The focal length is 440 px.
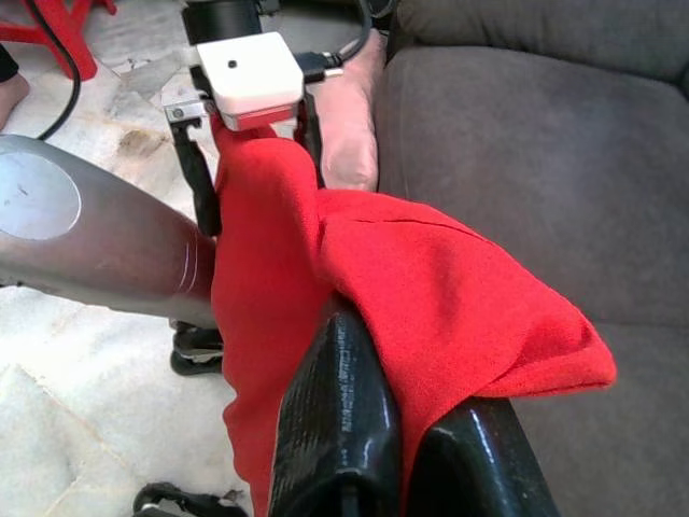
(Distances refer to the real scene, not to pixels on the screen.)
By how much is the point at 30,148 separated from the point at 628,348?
0.576 meters

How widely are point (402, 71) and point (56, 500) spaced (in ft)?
2.972

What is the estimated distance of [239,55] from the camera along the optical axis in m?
0.212

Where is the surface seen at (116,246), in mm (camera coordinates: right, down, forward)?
(-150, -4, 287)

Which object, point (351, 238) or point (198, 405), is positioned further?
point (198, 405)

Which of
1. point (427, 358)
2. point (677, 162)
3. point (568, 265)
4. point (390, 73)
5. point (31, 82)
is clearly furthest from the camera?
point (31, 82)

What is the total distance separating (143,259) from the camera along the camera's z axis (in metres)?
0.307

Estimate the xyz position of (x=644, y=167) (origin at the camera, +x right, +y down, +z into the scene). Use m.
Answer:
(0.428, -0.121, 0.611)

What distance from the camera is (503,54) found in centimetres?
71.9

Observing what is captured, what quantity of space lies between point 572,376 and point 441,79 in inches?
27.37

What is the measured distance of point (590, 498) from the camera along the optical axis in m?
0.394

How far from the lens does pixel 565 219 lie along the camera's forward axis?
1.797ft

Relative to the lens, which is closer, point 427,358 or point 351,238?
point 427,358

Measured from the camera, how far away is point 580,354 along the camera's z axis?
6.5 cm

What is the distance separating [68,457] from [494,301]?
894 mm

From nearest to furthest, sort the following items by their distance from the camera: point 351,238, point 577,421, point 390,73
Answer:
1. point 351,238
2. point 577,421
3. point 390,73

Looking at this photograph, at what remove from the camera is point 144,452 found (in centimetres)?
74.9

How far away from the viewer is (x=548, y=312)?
6.9 centimetres

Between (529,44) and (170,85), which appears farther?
(170,85)

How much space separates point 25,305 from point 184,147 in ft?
2.702

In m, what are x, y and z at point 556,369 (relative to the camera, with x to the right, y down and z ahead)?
(0.031, 0.017, 0.063)

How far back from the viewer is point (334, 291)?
83 millimetres

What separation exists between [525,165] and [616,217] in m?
0.132
